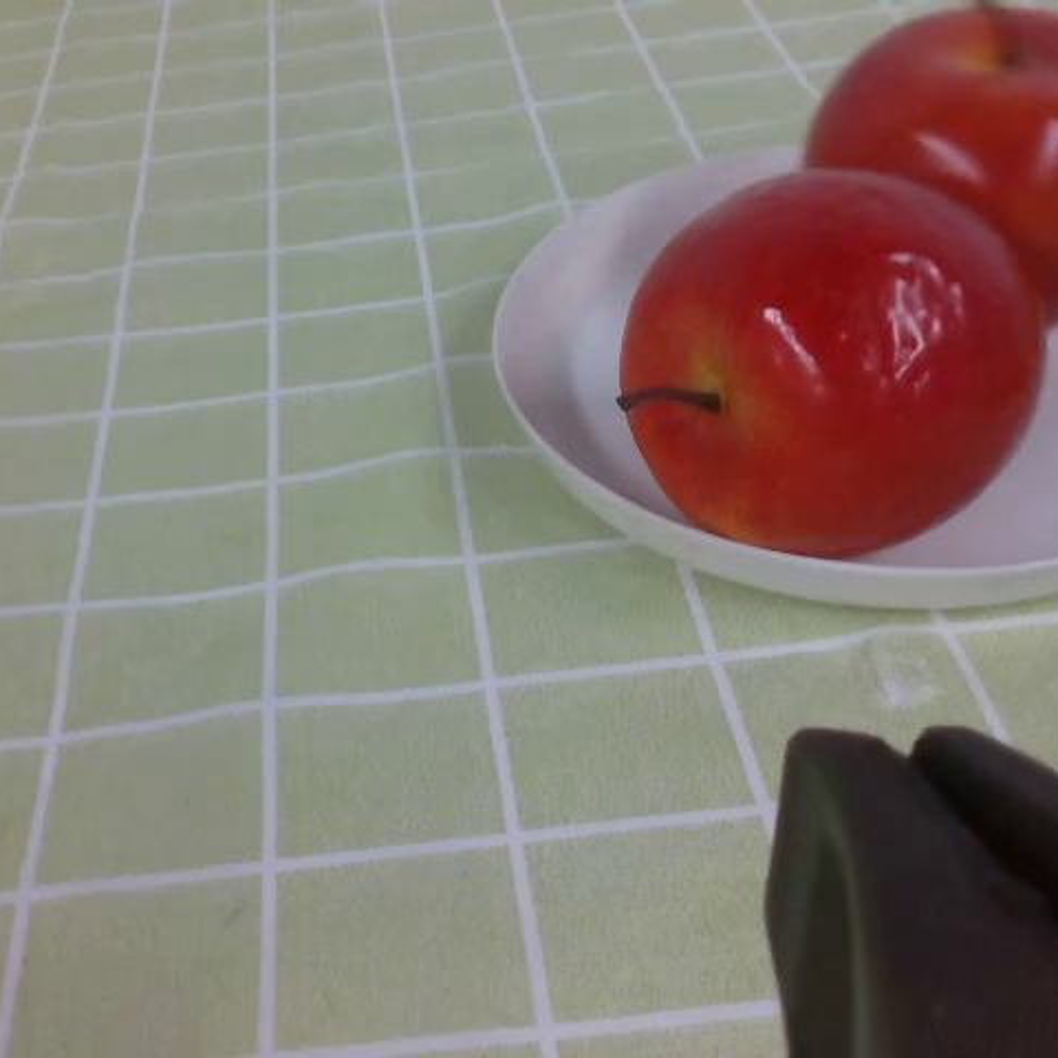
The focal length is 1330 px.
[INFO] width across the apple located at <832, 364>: 81 mm
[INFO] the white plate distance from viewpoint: 295 mm
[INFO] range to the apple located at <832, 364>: 251 mm
